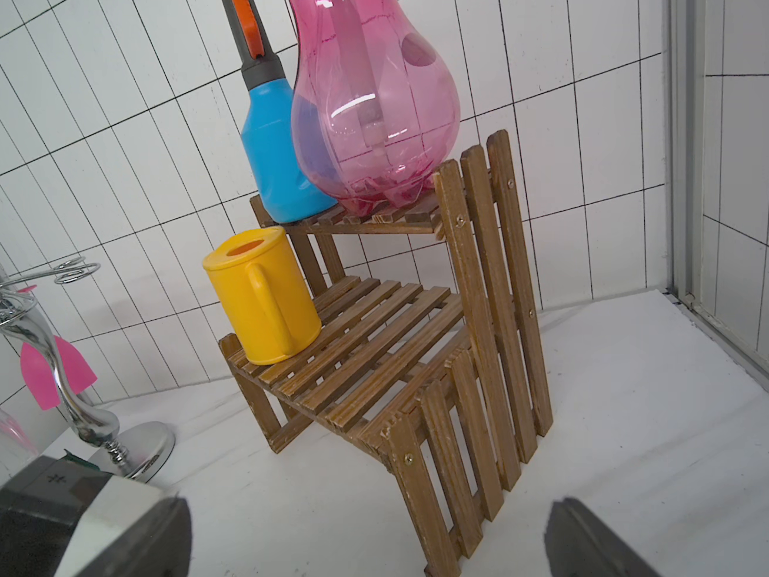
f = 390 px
- Could you work out how far sideways the hand must move to line up with the yellow watering can at (250, 267)?
- 0.120 m to the left.
- What two moves in the plane normal to the approach direction would put the TCP in line with the pink sprayer at (375, 107)?
- 0.002 m to the right, then 0.072 m up.
- How far should you strafe to line up with the blue sprayer at (293, 198)?
- 0.083 m to the left.
